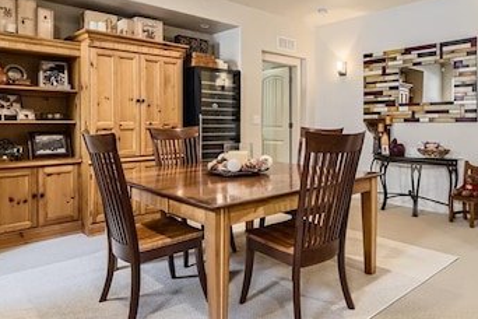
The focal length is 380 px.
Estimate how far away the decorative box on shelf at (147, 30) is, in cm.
424.6
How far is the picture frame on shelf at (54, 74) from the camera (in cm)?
384.0
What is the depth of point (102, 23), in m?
3.928
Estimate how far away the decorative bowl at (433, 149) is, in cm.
451.2
